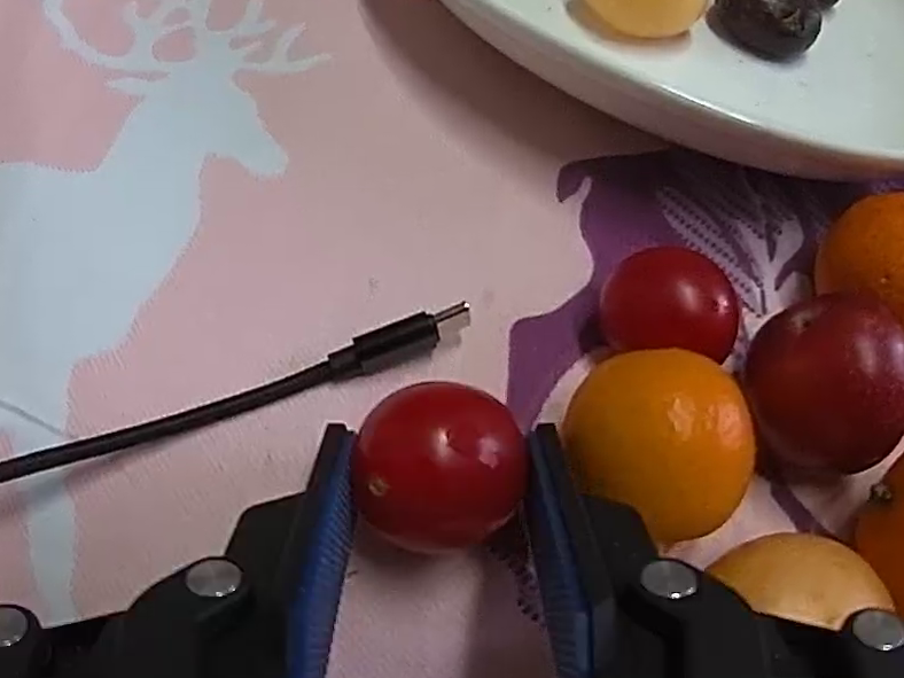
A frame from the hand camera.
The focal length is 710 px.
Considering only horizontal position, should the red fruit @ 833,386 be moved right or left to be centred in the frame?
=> left
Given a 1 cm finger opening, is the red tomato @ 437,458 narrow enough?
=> no
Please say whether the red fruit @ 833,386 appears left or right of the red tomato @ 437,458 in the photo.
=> right
